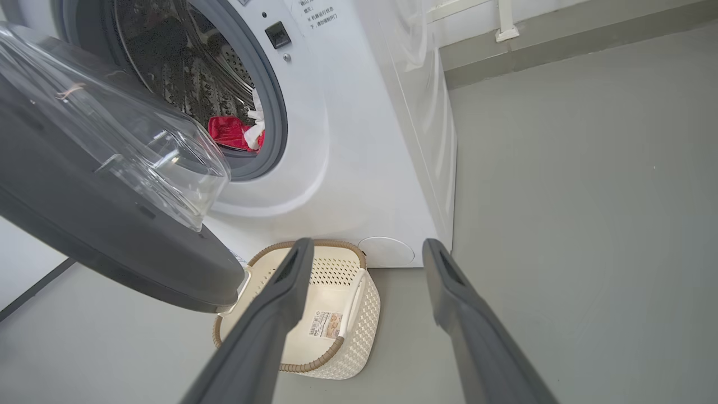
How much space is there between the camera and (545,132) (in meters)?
0.66

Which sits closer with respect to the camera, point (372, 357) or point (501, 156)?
point (372, 357)

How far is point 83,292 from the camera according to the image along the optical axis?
1.17m

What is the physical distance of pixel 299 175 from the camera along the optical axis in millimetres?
448

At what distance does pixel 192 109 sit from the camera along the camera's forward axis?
58.6 centimetres

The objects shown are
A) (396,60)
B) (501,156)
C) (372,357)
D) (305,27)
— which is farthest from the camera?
(501,156)

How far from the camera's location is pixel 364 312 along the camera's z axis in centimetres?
41.9

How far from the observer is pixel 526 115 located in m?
0.73

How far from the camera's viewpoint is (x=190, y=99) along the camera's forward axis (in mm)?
592

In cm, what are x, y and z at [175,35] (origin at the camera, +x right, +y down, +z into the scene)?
(-38.4, -35.0, 55.7)

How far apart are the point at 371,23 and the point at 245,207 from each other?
16.36 inches

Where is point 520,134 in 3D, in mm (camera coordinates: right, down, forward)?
(415, -172, 692)

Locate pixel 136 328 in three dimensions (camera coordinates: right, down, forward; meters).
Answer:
(-0.682, 0.389, 0.815)

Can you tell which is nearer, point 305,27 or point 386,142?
point 305,27

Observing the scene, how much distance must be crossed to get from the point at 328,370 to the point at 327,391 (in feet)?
0.44

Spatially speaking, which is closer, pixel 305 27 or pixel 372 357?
pixel 305 27

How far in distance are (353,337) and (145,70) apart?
1.873ft

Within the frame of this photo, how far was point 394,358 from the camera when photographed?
0.46 m

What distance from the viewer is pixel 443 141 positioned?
0.56m

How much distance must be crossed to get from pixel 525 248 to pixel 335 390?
41.4 cm

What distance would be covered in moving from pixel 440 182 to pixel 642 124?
0.49 meters

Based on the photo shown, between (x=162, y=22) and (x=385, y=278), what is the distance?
67.7 centimetres

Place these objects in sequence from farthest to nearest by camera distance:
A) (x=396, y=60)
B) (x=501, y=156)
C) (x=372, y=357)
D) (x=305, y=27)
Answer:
(x=501, y=156), (x=372, y=357), (x=396, y=60), (x=305, y=27)
